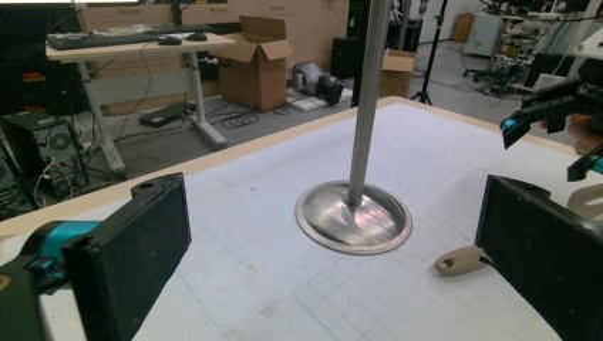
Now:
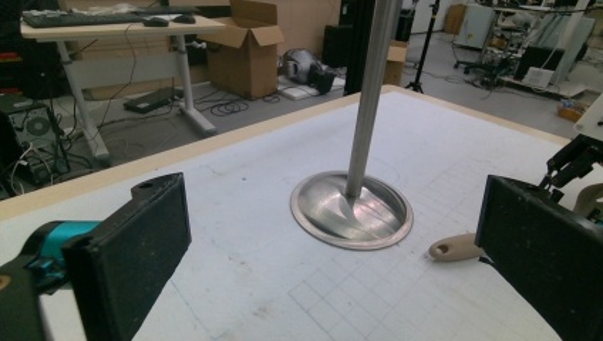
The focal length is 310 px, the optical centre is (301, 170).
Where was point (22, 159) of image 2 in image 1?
[44, 173]
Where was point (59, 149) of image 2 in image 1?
[78, 163]
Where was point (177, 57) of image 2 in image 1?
[189, 73]
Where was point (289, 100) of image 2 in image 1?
[298, 111]
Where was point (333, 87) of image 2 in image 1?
[341, 98]
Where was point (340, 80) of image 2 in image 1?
[348, 91]
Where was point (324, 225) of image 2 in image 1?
[327, 231]
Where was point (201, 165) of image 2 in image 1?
[212, 177]
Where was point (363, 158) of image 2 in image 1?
[362, 166]
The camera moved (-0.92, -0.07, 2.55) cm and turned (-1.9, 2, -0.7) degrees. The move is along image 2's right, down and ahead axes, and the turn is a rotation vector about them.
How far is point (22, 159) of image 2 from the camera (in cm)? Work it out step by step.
Same point in image 1: (44, 173)
Lens distortion: small
With the camera's turn undone = (44, 173) rotated by (1.9, -2, 0.7) degrees = (25, 159)
Shift in x = 25 - 22 = 3 px, too small to triangulate
Depth ≈ 121.7 cm
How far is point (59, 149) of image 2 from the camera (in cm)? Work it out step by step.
Same point in image 1: (78, 163)
Lens distortion: small
With the camera's turn undone = (78, 163) rotated by (1.9, -2, 0.7) degrees = (61, 150)
Shift in x = 61 - 59 = 2 px, too small to triangulate
Depth ≈ 137.4 cm
